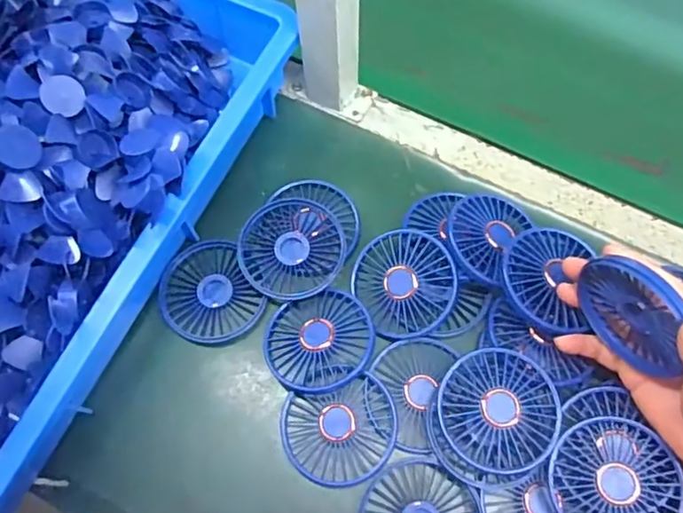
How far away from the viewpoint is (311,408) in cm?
45.0

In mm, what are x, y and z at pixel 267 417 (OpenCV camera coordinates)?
(-57, 125, 448)

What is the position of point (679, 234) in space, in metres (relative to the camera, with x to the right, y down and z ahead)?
(0.292, -0.019, 0.499)

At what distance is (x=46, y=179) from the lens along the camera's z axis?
16.17 inches

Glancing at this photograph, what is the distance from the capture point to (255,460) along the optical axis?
17.37 inches

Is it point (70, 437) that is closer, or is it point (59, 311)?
point (59, 311)

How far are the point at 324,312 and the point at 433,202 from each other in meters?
0.135

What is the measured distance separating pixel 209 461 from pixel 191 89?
301mm

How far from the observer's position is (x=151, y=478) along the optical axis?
436 mm

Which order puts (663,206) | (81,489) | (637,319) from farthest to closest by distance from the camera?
(663,206) > (81,489) > (637,319)

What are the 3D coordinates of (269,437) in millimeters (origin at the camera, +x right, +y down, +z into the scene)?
(-55, 138, 444)

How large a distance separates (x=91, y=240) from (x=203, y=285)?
0.102 m

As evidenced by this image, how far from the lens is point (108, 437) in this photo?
44.4 centimetres

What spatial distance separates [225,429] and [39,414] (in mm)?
132

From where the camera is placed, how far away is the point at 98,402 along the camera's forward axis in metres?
0.453

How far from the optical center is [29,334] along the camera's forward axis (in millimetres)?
403

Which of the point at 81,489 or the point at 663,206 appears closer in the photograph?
the point at 81,489

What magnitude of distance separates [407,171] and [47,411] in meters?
0.345

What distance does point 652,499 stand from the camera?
1.298 feet

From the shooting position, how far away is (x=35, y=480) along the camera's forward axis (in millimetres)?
430

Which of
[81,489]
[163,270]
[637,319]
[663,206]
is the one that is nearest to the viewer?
[637,319]

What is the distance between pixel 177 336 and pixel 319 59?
26.1 centimetres

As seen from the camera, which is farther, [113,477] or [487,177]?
[487,177]
